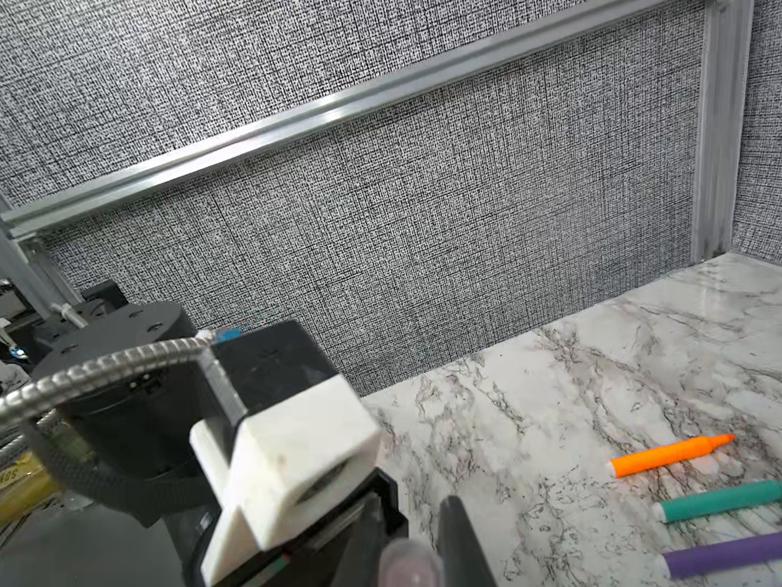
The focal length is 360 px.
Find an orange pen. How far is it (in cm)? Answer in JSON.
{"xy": [623, 466], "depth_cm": 35.5}
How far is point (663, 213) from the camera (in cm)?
65.6
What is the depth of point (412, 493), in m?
0.42
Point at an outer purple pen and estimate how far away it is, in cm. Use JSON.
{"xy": [721, 556], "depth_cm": 27.4}
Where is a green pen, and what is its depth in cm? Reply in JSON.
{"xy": [761, 493], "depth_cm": 30.1}
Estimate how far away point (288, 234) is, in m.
0.54
